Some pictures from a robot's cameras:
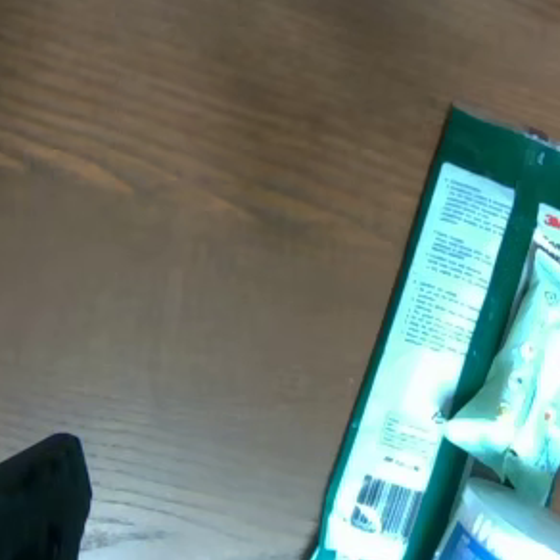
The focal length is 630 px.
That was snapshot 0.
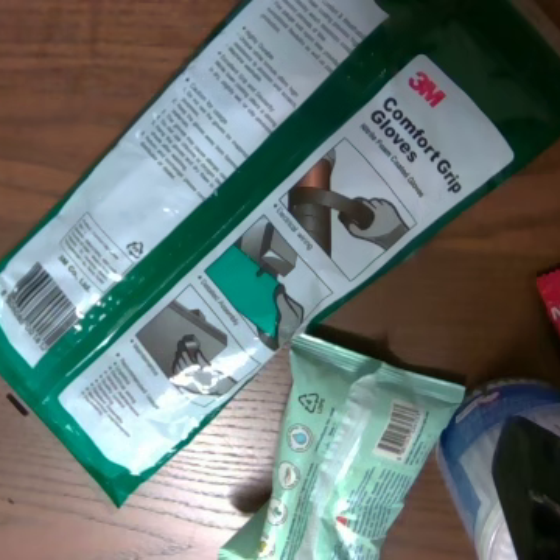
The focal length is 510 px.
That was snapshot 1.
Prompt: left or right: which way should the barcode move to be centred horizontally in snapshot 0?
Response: left

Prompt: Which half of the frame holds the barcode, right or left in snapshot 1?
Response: left

